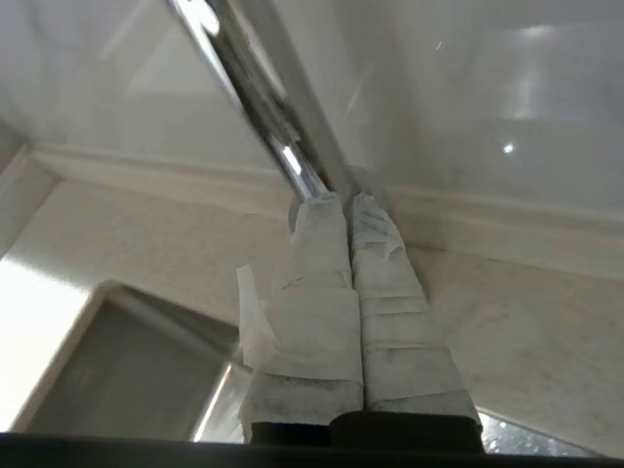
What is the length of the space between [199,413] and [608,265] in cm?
43.2

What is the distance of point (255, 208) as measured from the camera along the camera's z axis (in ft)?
1.112

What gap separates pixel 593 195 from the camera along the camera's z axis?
203 mm

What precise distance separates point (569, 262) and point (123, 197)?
376 millimetres

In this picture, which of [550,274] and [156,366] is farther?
[156,366]

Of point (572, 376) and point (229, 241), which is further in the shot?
point (229, 241)

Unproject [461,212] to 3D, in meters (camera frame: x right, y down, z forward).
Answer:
(0.085, -0.013, 0.241)

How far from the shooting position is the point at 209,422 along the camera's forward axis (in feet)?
1.568

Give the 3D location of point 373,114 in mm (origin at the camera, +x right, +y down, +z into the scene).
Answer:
(31, -62, 216)

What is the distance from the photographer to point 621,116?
168 millimetres

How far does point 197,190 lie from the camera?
0.356m

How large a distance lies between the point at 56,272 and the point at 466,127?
0.375 meters

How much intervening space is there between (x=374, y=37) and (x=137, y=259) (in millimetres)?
275

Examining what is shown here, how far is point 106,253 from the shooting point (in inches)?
14.86

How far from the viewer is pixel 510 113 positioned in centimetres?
18.6

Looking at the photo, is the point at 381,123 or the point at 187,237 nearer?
the point at 381,123

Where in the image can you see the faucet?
(275,136)

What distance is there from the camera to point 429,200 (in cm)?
24.6
